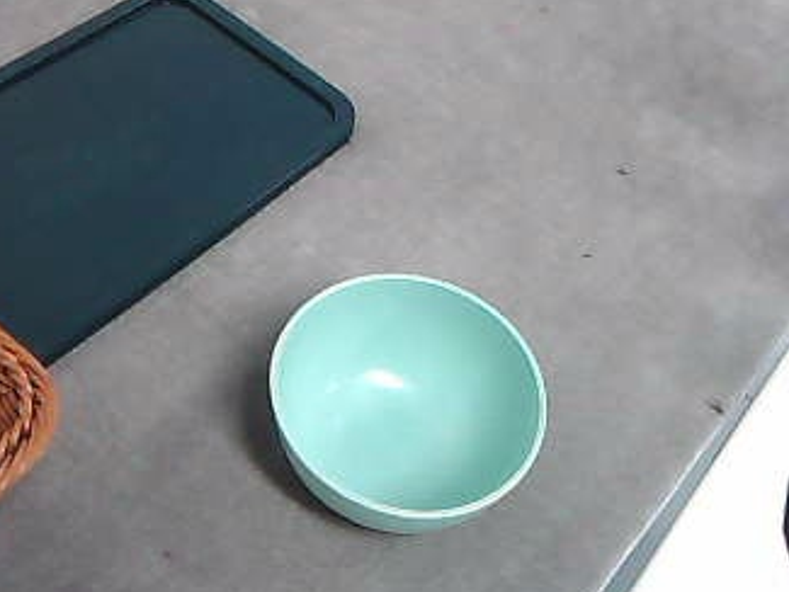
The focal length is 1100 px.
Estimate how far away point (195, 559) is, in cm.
46.1
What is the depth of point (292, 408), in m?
0.48
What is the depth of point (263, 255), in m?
0.57
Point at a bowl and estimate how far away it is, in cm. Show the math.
Pixel: (409, 396)
Opposite edges: (277, 427), (539, 375)
Apparent size = √((539 − 277)² + (427 − 375)²) = 267 px
Physical size ≈ 11.8 cm
Depth = focal length × physical size ÷ apparent size = 1100 × 11.8 ÷ 267 = 48.6 cm
